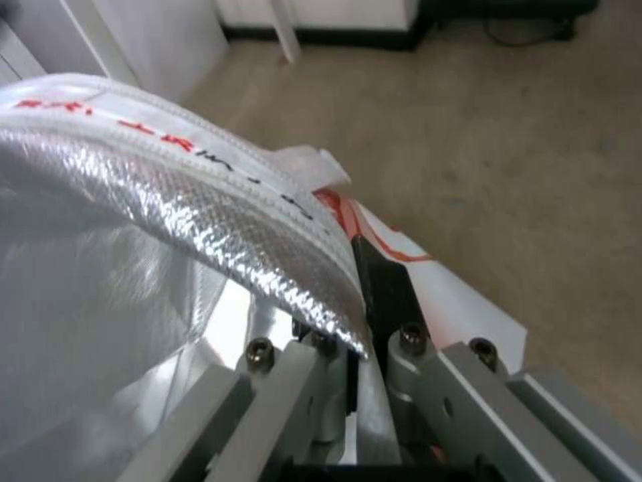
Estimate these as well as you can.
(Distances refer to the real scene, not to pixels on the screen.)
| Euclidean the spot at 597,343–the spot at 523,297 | 10 centimetres |
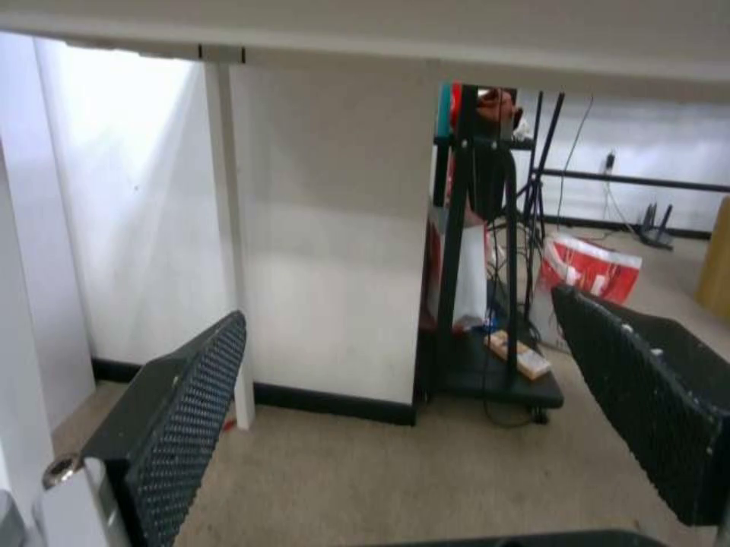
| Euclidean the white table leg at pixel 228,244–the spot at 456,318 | 68 centimetres |
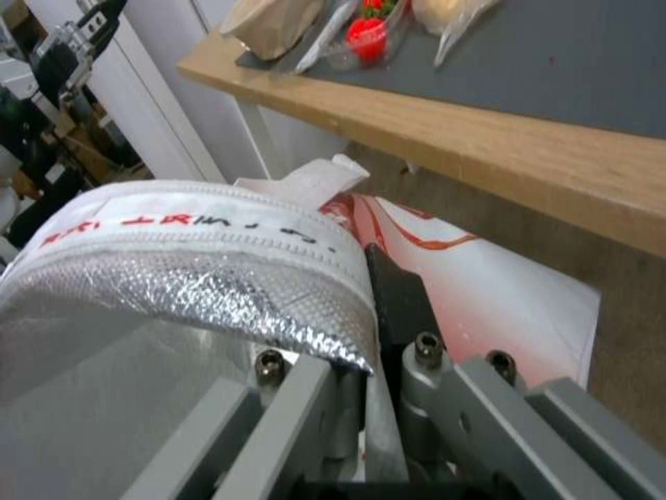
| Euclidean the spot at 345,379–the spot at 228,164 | 148 centimetres |
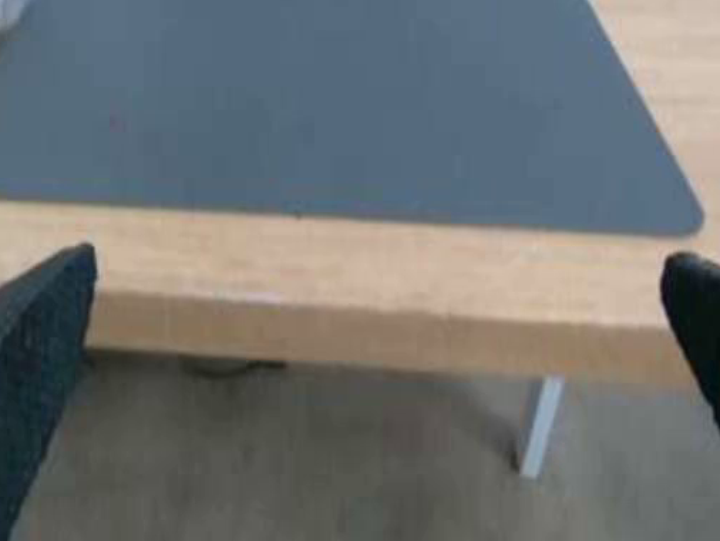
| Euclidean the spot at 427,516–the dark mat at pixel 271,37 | 83 centimetres |
